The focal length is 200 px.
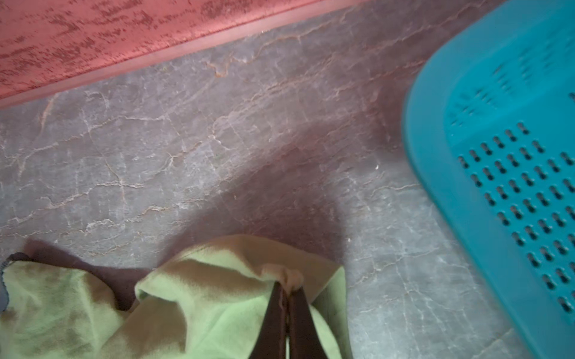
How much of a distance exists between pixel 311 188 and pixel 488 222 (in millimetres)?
125

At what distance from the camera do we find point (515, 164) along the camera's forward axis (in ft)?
0.493

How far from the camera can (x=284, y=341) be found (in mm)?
69

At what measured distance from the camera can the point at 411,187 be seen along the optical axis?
0.165 metres

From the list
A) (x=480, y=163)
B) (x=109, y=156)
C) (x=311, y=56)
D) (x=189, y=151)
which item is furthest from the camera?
(x=109, y=156)

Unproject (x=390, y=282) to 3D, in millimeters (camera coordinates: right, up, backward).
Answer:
(86, -81, -163)

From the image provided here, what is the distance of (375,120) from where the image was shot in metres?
0.175

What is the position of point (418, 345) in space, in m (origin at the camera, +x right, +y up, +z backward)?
(0.104, -0.123, -0.155)

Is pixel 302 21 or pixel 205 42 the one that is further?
pixel 205 42

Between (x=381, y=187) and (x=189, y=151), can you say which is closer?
(x=381, y=187)

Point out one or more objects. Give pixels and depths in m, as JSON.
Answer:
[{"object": "teal basket", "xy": [423, 149], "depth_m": 0.070}]

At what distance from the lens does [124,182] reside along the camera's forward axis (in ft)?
0.746

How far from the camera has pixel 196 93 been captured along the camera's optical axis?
0.216 metres

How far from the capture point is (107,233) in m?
0.227

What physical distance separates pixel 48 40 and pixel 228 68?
0.640 feet

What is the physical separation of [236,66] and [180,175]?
12.1cm

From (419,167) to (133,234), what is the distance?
266mm

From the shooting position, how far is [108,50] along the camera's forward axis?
23.7cm
